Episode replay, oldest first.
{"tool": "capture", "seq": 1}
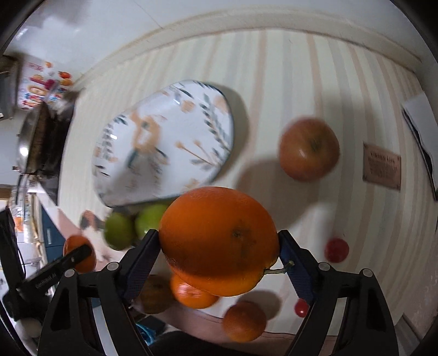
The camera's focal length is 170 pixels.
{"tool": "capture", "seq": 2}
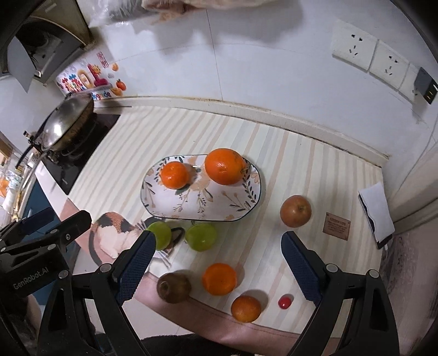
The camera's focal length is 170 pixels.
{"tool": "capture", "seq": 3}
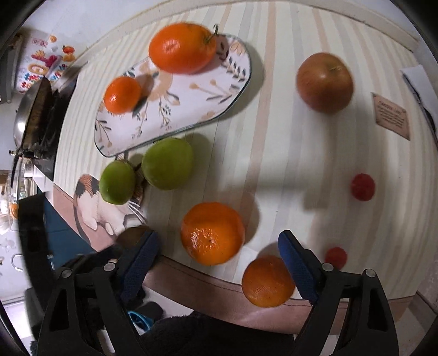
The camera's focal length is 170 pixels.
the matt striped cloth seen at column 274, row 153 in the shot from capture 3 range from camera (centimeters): 16.9
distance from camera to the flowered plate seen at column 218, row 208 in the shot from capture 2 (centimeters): 35.3
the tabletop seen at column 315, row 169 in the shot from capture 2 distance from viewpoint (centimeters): 37.0
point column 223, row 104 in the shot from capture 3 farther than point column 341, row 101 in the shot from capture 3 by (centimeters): 5.7
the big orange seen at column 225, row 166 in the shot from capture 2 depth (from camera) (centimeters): 31.7
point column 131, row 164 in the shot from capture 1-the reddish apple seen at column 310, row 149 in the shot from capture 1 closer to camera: reddish apple seen at column 310, row 149 in the shot from capture 1
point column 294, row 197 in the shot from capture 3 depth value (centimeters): 16.2
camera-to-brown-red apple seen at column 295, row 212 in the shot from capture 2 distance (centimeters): 27.9
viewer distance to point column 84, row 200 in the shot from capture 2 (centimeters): 42.6
